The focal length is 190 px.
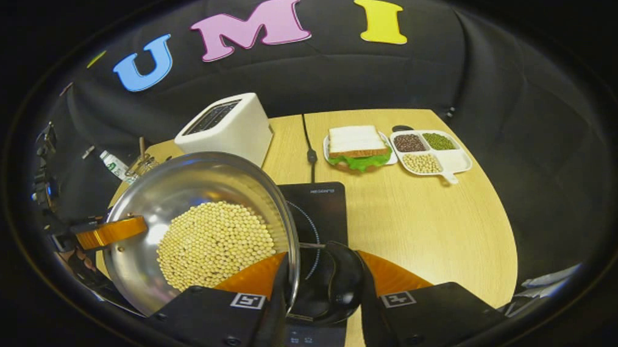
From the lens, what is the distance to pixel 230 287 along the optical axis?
7.5cm

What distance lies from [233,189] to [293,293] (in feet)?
0.491

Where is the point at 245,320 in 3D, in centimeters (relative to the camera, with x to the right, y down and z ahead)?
(-2.6, 6.1, 4.2)

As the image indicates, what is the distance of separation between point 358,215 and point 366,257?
0.143 metres

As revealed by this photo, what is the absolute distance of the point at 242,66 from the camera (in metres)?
0.450

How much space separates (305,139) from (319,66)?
29.2 cm

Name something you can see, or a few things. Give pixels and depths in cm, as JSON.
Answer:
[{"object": "black induction cooktop", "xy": [319, 201], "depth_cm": 24.5}, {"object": "sandwich", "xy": [356, 147], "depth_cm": 30.6}, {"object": "pot", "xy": [173, 195], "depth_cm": 19.9}]

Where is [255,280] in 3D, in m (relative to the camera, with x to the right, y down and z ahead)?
(-0.033, 0.068, 0.085)

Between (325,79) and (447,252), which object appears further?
(325,79)

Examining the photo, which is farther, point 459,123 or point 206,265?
point 459,123

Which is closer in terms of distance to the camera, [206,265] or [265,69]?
[206,265]

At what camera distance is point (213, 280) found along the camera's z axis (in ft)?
0.460

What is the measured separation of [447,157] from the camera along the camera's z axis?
30.7 centimetres

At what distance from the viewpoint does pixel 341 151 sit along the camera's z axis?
0.998ft

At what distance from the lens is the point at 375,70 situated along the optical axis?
0.453 metres

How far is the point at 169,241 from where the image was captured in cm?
17.4

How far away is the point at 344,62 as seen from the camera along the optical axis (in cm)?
44.3

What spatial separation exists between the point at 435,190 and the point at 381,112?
306 millimetres
